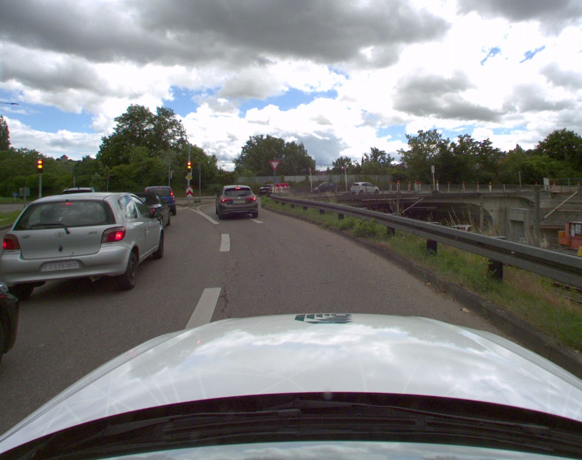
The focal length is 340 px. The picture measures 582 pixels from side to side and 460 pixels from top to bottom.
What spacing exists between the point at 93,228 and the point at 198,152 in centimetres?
4550

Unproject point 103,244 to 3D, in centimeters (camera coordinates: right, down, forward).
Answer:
(-268, 17, 527)

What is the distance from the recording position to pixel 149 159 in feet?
149

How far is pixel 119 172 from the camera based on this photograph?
45572mm

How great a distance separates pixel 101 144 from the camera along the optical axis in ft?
192

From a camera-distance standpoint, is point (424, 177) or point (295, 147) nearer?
point (424, 177)

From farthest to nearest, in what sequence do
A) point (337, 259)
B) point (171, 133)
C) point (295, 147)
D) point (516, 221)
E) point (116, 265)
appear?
1. point (295, 147)
2. point (171, 133)
3. point (516, 221)
4. point (337, 259)
5. point (116, 265)

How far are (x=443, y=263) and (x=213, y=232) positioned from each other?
7.86 metres

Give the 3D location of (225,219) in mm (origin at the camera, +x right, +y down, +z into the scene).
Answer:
(-2874, -516, 15777)

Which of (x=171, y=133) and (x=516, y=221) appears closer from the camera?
(x=516, y=221)

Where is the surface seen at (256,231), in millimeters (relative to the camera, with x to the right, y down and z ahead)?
(-1125, 16, 11625)

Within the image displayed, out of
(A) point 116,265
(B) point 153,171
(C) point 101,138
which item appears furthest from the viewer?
(C) point 101,138

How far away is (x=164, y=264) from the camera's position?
24.1ft

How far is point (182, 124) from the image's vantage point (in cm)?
5518

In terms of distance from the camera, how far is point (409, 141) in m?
57.0

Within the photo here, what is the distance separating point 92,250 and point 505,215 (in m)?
47.1

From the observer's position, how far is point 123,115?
169 ft

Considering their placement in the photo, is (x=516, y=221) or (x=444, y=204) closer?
(x=516, y=221)

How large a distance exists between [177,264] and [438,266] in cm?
498

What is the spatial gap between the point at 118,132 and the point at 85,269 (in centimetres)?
5533

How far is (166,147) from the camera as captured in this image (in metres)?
54.3

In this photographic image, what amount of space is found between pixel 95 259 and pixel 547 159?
72.8 meters

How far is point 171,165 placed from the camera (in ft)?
155
